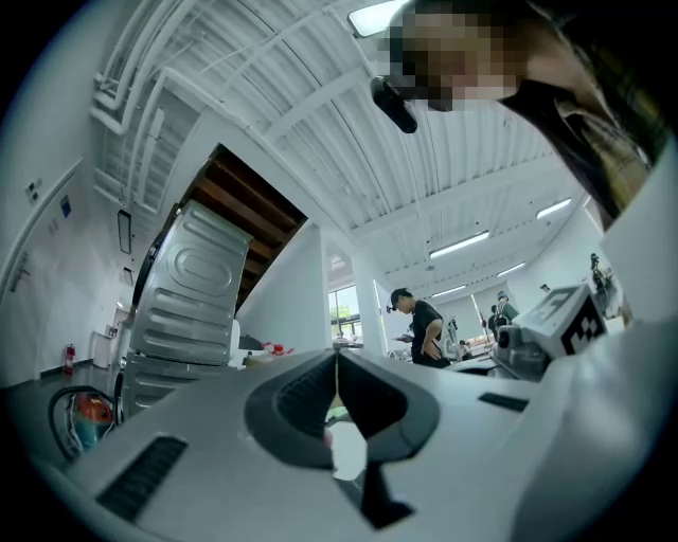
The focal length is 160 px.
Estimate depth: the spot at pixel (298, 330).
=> Close to 1.505 m.
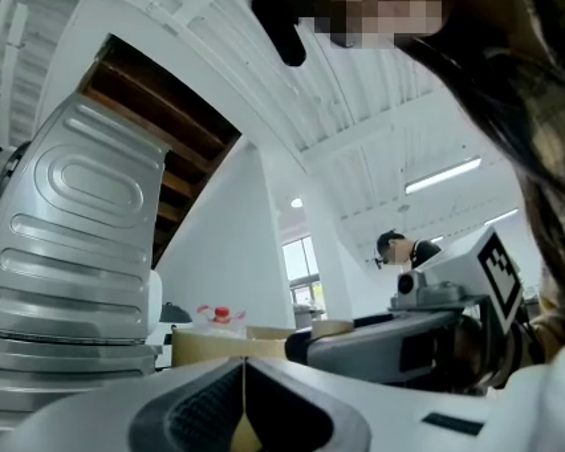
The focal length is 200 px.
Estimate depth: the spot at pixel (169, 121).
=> Close to 1.336 m.
